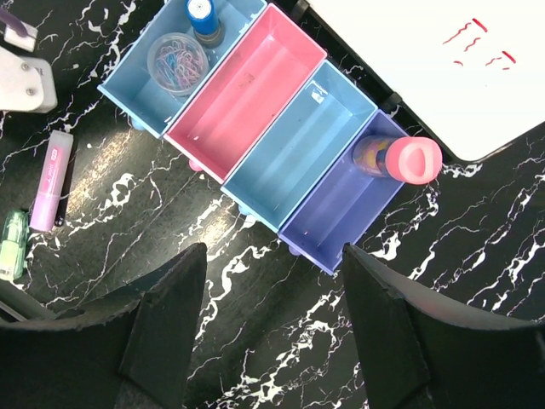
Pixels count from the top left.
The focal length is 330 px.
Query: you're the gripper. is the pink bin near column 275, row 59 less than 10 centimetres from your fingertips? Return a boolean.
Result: False
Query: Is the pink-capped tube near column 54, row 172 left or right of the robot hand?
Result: Left, I think.
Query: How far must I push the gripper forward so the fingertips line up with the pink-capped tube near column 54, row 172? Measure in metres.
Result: Still 0.195 metres.
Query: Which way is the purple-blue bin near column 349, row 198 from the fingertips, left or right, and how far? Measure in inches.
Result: Probably 3.8 inches to the right.
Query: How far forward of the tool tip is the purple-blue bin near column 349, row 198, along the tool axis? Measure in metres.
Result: That'd be 0.201 metres.
